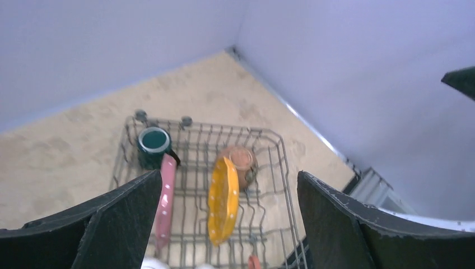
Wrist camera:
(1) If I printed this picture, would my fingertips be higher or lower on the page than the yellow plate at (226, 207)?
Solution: Higher.
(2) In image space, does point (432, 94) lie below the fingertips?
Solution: No.
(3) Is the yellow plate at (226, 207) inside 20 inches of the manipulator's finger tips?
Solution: Yes.
